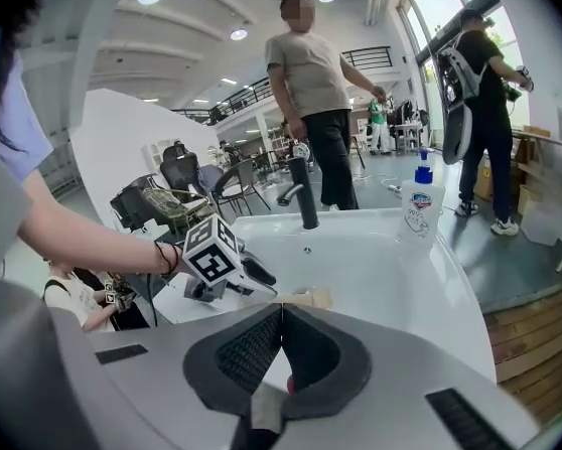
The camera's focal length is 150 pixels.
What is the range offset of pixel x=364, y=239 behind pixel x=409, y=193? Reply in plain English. Around 9.5 centimeters, I think.
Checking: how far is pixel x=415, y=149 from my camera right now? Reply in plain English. Roughly 278.8 centimeters from the viewpoint.
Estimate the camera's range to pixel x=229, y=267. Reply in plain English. About 21.6 centimeters.
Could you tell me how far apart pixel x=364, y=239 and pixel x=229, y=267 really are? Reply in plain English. About 27.6 centimeters apart.
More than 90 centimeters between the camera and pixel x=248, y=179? Yes
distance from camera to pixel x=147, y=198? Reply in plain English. I'd estimate 94.6 centimeters.
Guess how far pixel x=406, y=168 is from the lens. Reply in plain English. It's 208.7 centimeters away.
